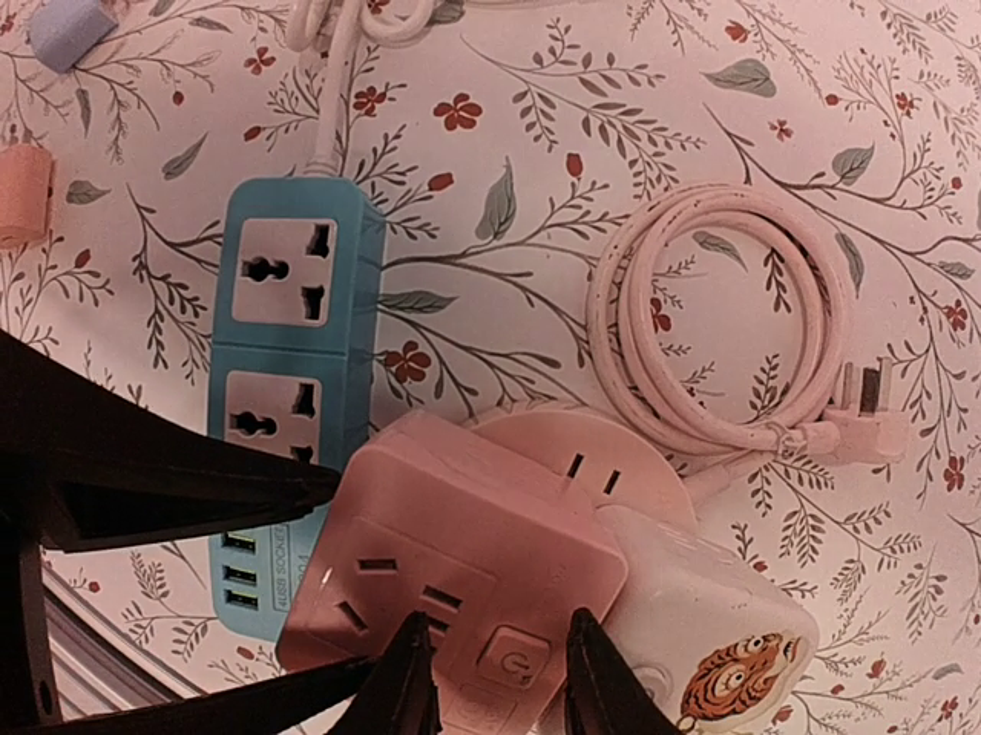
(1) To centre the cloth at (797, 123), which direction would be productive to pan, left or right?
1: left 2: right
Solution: 2
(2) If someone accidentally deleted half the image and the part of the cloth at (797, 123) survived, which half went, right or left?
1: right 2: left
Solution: 2
